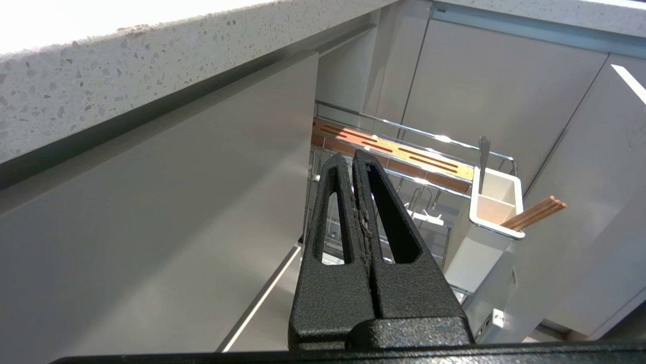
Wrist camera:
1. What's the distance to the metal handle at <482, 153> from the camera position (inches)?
23.8 in.
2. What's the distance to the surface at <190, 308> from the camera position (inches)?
13.9 in.
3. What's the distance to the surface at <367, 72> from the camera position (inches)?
27.2 in.
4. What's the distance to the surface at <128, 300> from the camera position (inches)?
10.3 in.
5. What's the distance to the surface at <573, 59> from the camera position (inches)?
23.5 in.
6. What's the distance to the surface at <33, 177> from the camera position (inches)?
6.9 in.
